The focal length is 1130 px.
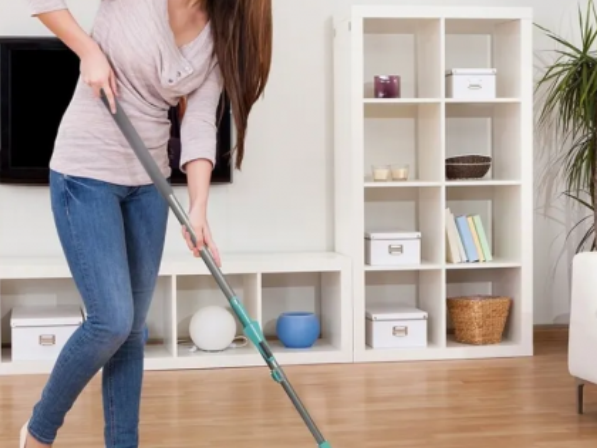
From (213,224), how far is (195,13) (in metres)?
2.39

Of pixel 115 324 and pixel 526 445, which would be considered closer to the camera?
pixel 115 324

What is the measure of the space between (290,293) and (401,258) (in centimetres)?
56

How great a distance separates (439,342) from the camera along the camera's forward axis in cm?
457

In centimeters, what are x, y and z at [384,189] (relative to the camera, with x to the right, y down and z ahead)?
(37, -15, 488)

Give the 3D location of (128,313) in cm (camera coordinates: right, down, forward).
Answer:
(-36, 19, 237)

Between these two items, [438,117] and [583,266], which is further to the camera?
[438,117]

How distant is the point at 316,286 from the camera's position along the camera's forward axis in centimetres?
485

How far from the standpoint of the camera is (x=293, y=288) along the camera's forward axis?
484 cm

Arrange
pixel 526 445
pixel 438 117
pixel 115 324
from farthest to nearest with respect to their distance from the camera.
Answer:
pixel 438 117 > pixel 526 445 > pixel 115 324

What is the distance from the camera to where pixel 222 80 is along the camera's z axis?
8.21 ft

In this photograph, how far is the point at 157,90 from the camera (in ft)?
7.96

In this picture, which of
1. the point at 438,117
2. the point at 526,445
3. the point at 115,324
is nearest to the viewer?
the point at 115,324

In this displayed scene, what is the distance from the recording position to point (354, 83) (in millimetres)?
4442

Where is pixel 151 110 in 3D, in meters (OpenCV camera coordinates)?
(-0.32, -0.25, 2.44)

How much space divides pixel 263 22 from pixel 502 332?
106 inches

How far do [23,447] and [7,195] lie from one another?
224cm

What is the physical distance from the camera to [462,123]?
4907mm

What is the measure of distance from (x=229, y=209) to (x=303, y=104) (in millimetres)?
550

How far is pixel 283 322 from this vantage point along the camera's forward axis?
179 inches

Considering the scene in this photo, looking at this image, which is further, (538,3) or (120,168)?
(538,3)

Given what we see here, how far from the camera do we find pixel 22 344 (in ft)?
14.1

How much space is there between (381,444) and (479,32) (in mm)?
2306
